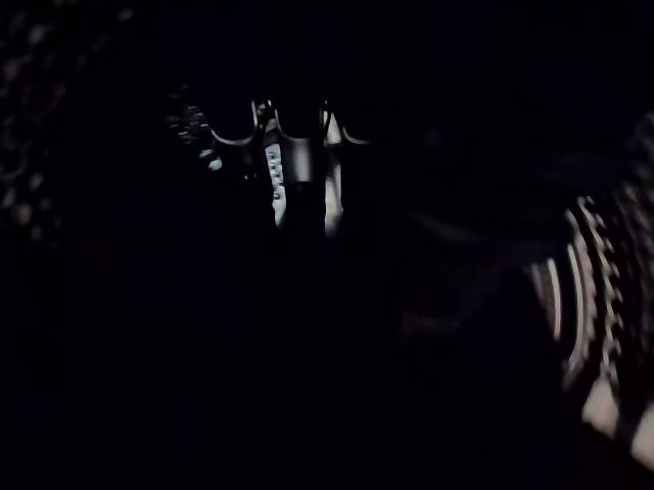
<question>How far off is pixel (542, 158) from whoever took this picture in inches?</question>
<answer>2.1</answer>
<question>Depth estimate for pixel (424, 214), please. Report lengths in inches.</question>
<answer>2.4</answer>
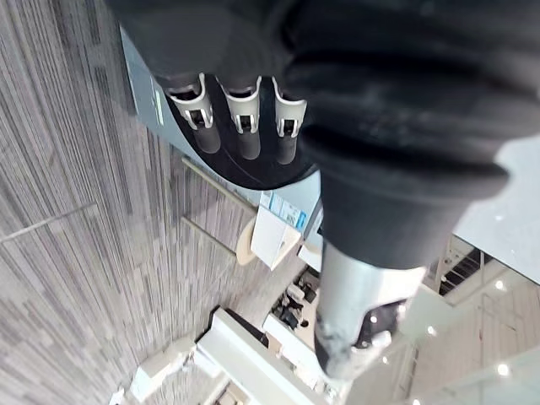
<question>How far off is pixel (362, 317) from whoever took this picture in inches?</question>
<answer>5.6</answer>
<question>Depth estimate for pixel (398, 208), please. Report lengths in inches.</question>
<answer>3.7</answer>
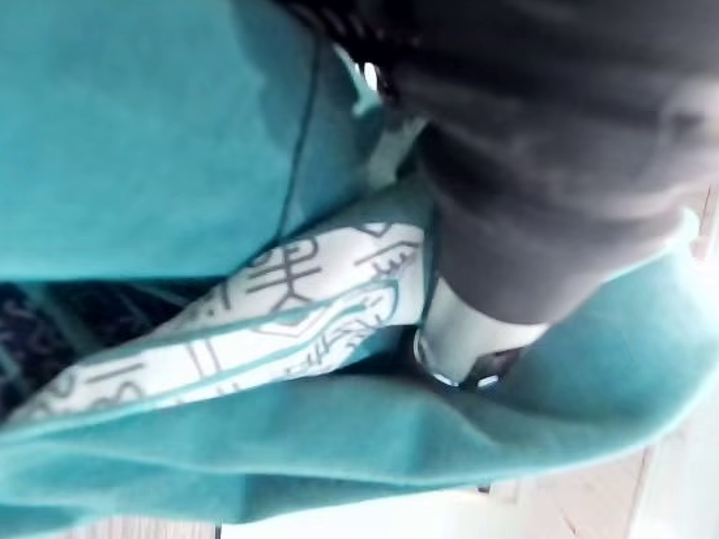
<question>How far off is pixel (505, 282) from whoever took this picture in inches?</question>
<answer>2.4</answer>
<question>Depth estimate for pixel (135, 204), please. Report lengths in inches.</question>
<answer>2.3</answer>
